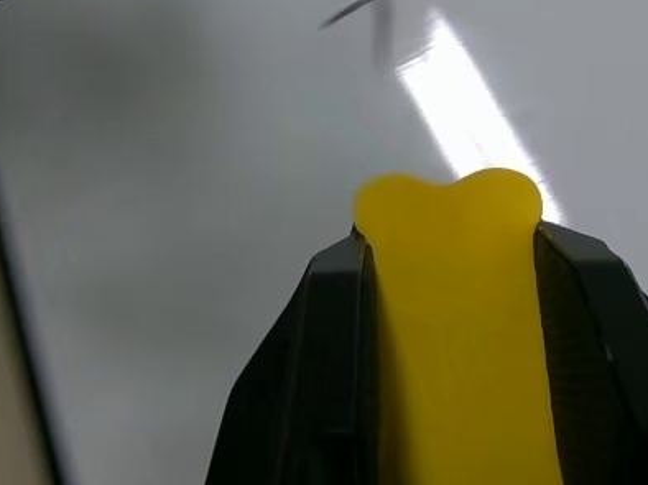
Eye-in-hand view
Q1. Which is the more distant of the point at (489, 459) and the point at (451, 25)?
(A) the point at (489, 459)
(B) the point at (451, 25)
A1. B

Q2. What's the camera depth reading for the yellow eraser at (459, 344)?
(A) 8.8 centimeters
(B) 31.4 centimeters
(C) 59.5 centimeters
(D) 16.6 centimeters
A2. A

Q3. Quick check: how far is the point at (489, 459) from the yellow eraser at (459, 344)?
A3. 1.5 centimeters

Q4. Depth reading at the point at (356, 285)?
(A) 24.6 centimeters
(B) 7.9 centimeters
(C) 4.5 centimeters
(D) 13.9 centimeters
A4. B

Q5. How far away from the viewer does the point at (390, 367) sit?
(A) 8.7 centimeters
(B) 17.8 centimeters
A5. A

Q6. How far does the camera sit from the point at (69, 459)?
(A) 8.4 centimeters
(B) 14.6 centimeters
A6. B

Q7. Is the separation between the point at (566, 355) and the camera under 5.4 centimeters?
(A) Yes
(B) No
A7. B

